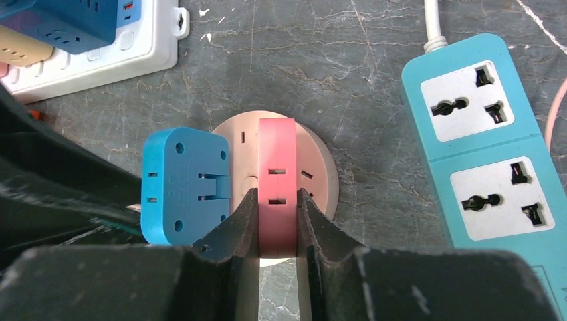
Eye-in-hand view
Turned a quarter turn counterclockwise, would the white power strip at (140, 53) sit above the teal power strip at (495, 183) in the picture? no
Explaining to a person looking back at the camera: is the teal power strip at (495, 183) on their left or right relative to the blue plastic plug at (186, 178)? left
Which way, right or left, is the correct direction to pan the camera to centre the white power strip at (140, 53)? left
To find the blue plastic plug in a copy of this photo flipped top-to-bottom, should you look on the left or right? left
